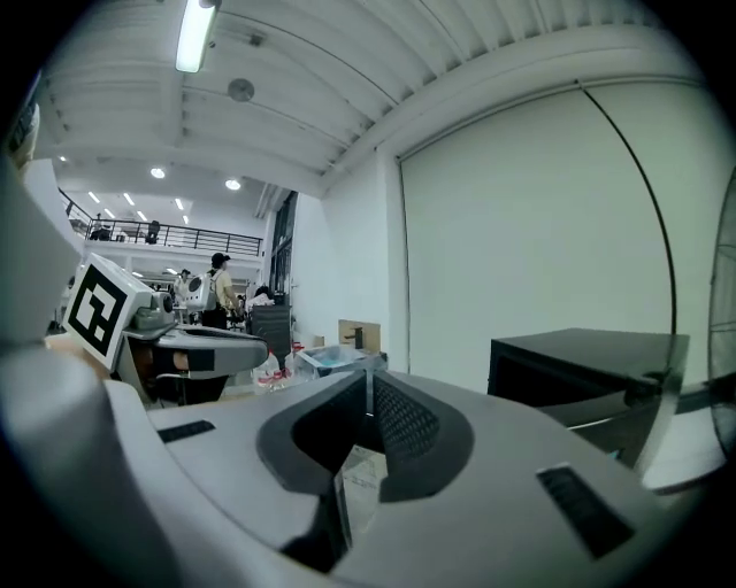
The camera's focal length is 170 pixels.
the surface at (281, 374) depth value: 1.23 m
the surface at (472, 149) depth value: 1.02 m
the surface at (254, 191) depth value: 4.40 m
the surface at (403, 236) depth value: 1.46 m
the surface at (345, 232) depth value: 1.77 m
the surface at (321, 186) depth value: 2.26 m
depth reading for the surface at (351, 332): 1.58 m
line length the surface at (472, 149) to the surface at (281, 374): 2.33 m
